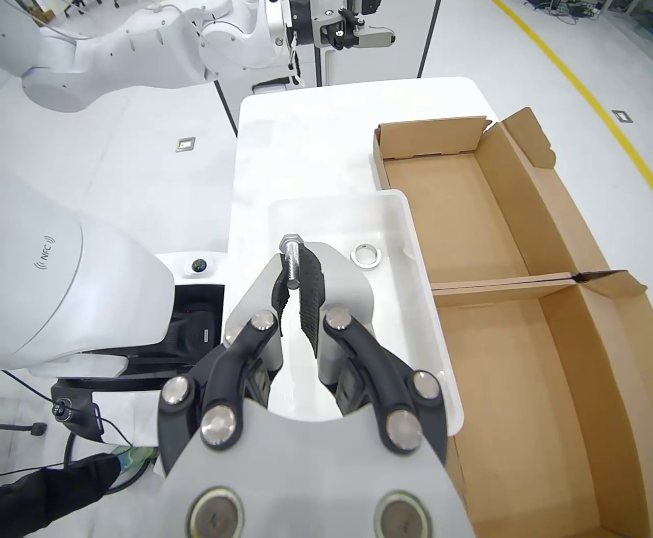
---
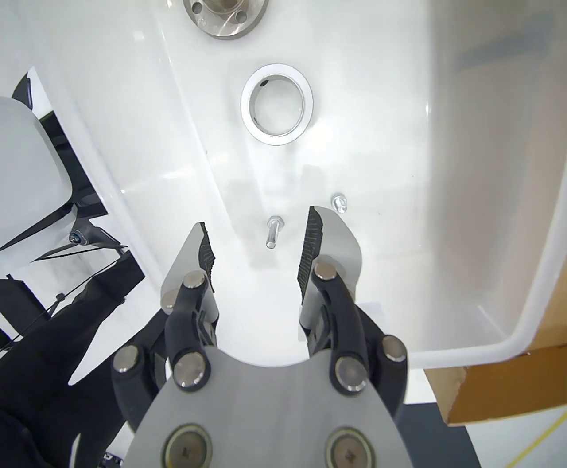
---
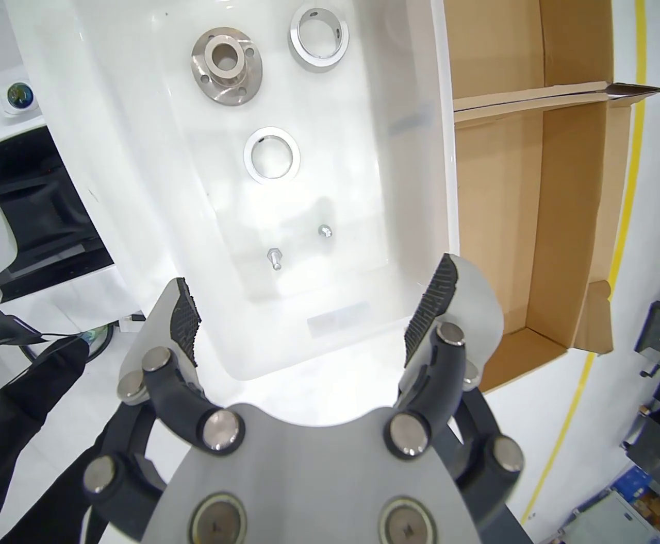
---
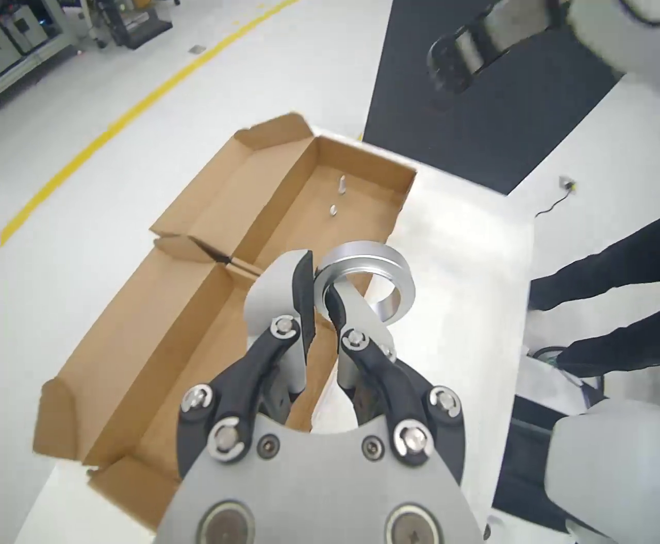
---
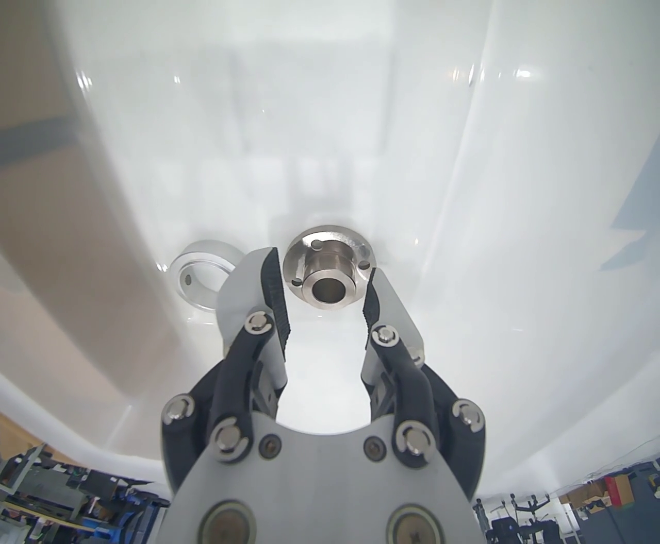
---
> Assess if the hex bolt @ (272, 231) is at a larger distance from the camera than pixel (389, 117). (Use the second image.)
Yes.
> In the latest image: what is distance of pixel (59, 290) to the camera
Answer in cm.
9.9 cm.
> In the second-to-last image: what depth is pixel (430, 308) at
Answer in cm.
42.9 cm.
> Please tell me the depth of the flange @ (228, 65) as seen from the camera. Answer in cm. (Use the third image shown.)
18.4 cm.
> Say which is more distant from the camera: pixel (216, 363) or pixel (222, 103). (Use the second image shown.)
Pixel (222, 103).
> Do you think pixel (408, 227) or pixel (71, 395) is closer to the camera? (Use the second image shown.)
Pixel (408, 227).
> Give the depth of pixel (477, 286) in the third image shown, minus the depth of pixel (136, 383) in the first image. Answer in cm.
-61.5 cm.
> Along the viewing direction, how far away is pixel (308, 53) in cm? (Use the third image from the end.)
19.4 cm.
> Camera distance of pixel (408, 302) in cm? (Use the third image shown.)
22.2 cm.
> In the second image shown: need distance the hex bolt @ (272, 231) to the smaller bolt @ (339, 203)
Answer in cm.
6.1 cm.
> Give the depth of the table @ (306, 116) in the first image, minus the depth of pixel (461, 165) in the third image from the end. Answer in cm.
30.1 cm.
